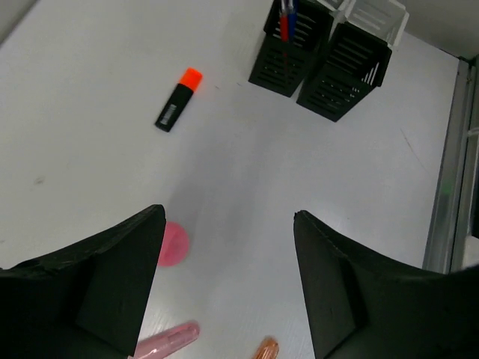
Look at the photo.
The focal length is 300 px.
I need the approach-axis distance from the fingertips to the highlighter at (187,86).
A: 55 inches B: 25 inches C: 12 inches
C
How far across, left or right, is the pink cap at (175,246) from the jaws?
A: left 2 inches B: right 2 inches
A
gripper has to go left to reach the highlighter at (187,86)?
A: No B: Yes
B
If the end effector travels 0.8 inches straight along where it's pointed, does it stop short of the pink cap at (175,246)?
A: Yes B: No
A
